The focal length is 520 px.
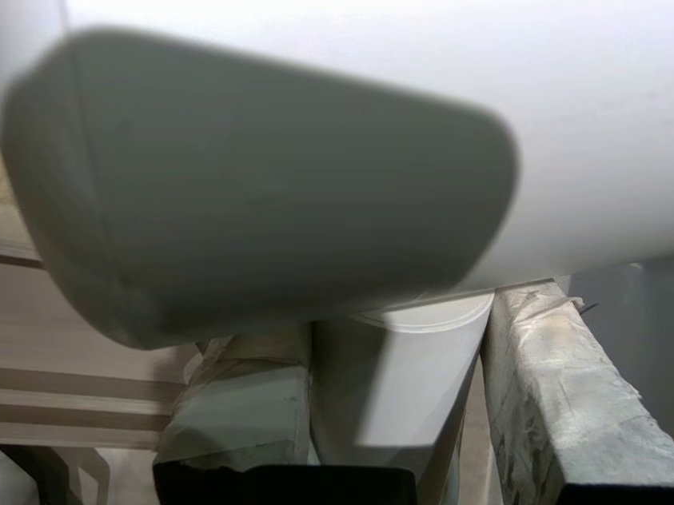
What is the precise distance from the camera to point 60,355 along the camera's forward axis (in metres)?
0.731

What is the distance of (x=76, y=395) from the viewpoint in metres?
0.690

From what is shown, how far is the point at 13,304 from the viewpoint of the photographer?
714 millimetres

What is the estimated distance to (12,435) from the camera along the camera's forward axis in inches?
23.66

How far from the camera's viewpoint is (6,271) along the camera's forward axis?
70.8cm

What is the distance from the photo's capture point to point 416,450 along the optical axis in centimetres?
10.3

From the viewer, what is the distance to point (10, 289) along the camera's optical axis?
0.714 metres

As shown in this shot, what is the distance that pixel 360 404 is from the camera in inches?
3.93

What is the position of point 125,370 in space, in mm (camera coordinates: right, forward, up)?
(-310, 757, -172)

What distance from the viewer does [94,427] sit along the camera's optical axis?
64.6cm
